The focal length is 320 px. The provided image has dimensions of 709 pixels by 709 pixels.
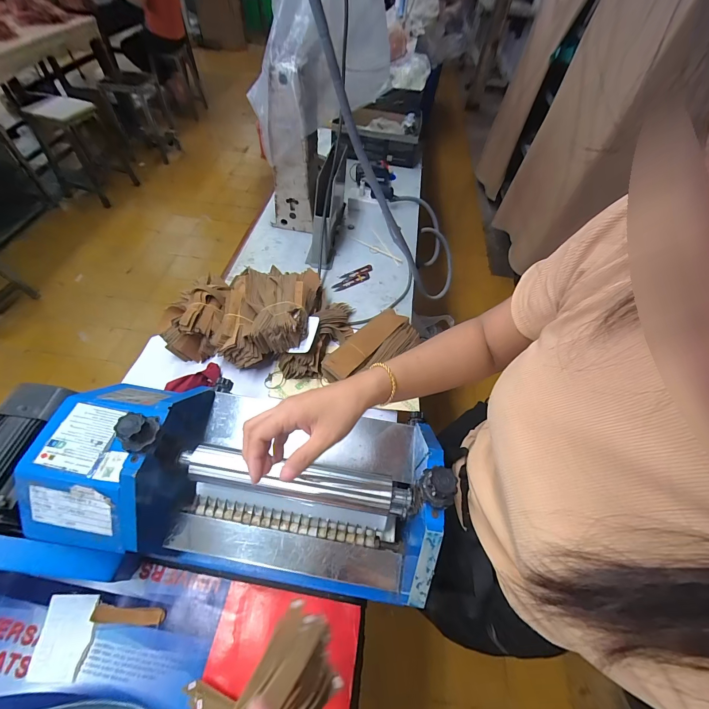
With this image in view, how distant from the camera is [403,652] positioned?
43.29 inches

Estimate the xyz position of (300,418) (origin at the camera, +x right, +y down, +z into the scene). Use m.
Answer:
(-0.050, 0.060, 0.302)

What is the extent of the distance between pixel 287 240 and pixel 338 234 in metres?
0.159

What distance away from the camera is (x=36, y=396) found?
46.3 cm

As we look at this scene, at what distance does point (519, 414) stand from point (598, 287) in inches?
4.38

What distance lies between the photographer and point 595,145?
70.73 inches

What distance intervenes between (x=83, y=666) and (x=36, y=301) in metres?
1.892

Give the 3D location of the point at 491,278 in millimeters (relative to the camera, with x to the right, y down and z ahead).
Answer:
(902, -503, 2131)

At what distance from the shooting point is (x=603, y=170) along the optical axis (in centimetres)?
132.9

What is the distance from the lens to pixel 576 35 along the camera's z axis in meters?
1.643

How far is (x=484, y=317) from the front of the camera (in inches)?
16.45

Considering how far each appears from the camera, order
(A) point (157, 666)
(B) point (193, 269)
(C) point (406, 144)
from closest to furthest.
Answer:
(A) point (157, 666)
(C) point (406, 144)
(B) point (193, 269)

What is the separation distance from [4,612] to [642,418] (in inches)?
31.32

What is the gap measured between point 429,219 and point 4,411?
1.151 meters

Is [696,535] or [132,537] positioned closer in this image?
[696,535]

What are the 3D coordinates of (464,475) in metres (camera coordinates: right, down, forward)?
(0.147, 0.162, 0.434)

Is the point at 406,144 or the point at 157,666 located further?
the point at 406,144

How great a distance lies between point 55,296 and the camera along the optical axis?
1695 millimetres

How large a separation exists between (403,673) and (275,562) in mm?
1022

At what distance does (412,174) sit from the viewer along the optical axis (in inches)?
48.49

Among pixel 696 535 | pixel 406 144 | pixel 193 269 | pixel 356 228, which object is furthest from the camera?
pixel 193 269

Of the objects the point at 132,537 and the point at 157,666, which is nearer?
the point at 132,537

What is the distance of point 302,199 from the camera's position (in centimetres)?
91.4
